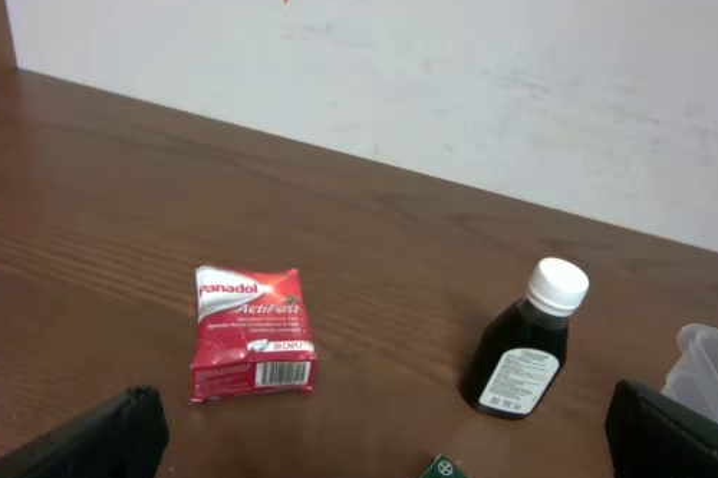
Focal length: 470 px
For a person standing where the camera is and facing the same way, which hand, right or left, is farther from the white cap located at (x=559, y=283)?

Left.

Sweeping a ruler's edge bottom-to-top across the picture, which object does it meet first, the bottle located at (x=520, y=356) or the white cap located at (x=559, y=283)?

The bottle.

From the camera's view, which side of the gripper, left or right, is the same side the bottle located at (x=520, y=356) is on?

Right.

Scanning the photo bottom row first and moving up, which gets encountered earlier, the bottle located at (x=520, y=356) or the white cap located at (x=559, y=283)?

The bottle.

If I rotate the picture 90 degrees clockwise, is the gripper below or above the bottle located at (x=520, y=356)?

Above.

